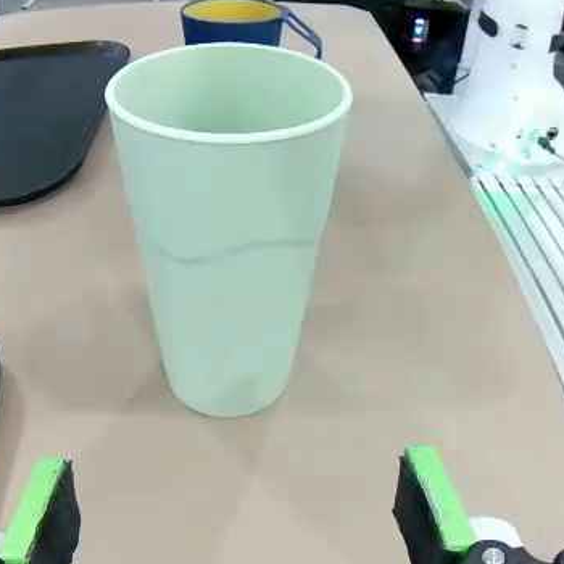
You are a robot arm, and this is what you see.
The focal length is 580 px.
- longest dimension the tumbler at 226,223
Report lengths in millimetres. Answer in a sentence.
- The longest side of the tumbler at 226,223 is approximately 162 millimetres.
